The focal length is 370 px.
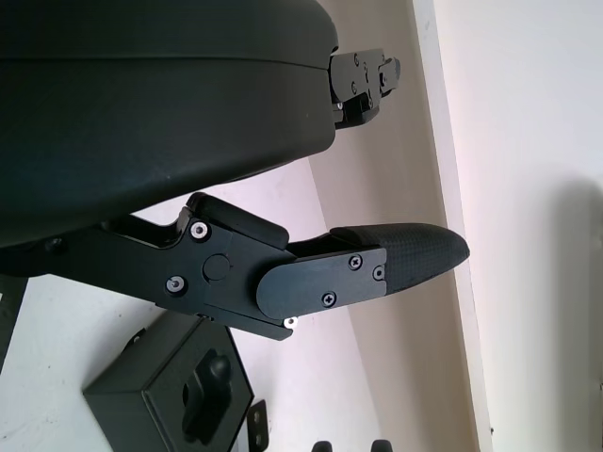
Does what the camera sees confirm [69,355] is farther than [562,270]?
No

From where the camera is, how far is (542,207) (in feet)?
1.311

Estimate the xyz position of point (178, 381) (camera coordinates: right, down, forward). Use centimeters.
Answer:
(-5.2, 6.7, 15.5)

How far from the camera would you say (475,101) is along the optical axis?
0.378 meters

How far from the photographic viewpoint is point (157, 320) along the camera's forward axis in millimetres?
186

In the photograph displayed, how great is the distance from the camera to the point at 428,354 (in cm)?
53.4

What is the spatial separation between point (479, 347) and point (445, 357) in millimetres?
54

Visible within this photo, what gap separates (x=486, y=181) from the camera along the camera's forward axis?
1.332ft

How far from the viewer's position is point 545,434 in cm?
52.1

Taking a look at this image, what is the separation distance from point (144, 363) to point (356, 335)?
44.8 centimetres

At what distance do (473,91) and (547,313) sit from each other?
284 millimetres

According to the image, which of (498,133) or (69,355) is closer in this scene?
(69,355)

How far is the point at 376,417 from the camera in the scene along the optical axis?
0.622 meters

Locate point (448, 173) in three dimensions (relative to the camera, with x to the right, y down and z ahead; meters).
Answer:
(0.164, -0.054, 0.410)

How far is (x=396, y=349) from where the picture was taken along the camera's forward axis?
21.60 inches

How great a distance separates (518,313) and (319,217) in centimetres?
27.6

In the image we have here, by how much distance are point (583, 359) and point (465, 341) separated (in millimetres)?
136

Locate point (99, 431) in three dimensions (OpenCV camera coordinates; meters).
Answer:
(-0.083, 0.086, 0.151)

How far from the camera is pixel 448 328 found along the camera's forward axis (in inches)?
19.80

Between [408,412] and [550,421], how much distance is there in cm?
19.6

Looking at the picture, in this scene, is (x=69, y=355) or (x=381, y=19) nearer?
(x=69, y=355)
